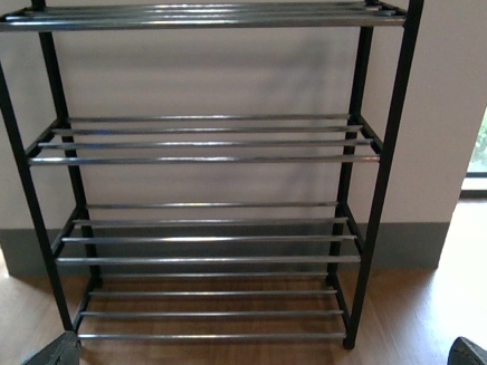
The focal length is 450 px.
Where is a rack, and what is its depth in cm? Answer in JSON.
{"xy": [288, 268], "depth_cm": 94.6}
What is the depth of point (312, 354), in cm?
76.5
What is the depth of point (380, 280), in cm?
94.1
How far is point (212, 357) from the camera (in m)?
0.76
